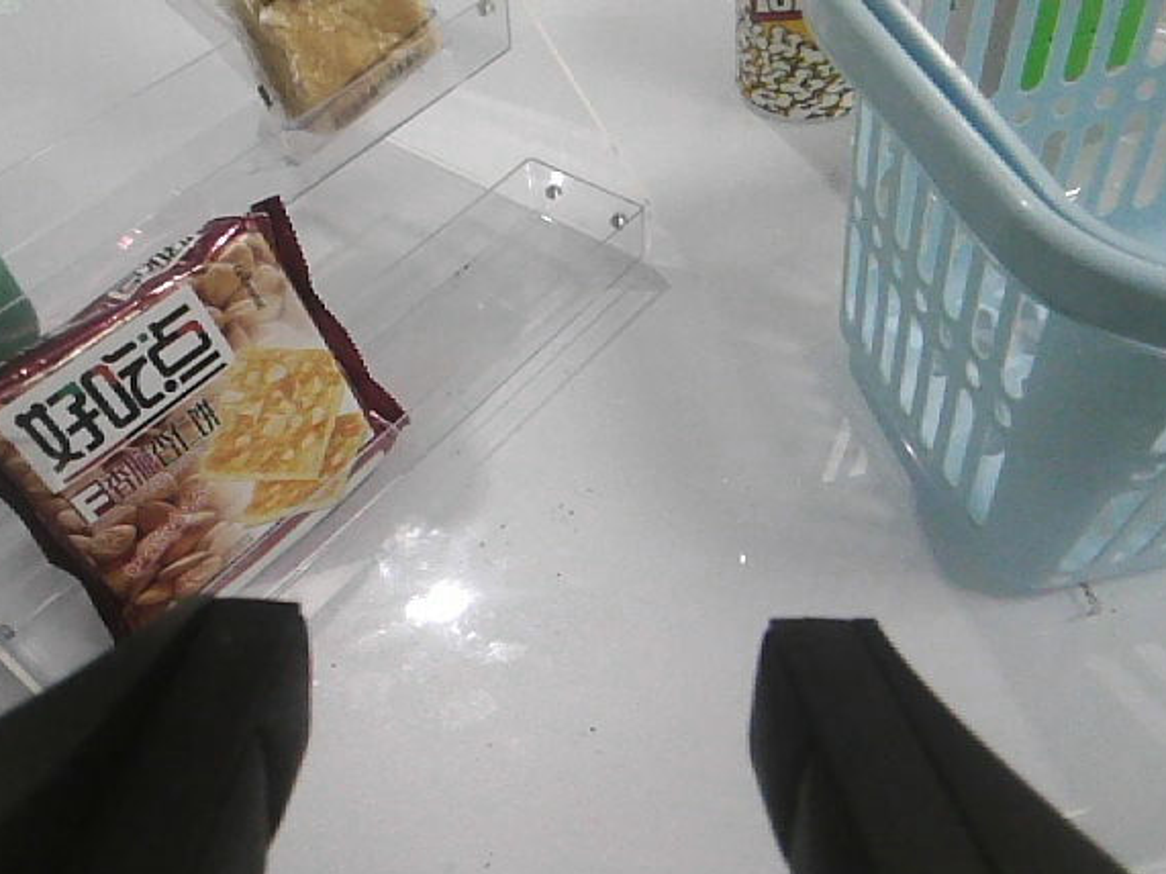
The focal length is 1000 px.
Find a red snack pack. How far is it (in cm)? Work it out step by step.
Position in the image: (203, 409)
Endpoints: (34, 528), (336, 319)
Apparent size = √((336 − 34)² + (528 − 319)²) = 367 px
True size ≈ 13.7 cm
Depth = focal length × true size / apparent size = 1000 × 13.7 / 367 = 37.3 cm
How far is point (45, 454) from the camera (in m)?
0.34
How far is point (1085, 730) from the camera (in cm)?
35.5
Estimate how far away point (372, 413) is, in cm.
43.7
